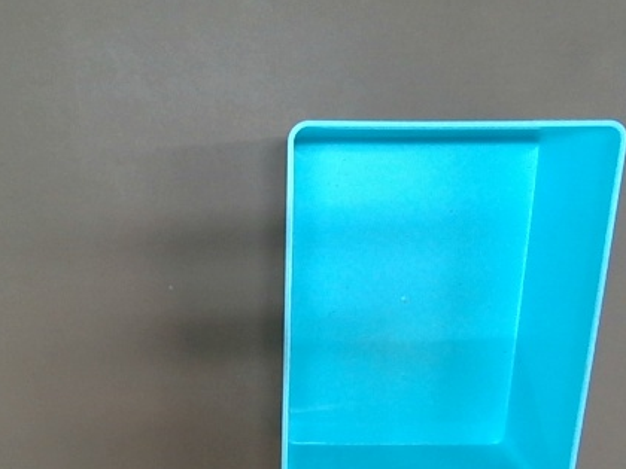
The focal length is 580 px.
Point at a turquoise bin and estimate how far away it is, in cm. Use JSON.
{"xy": [449, 256], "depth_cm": 52.6}
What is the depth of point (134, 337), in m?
0.550
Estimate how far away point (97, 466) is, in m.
0.583
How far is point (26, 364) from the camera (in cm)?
55.8
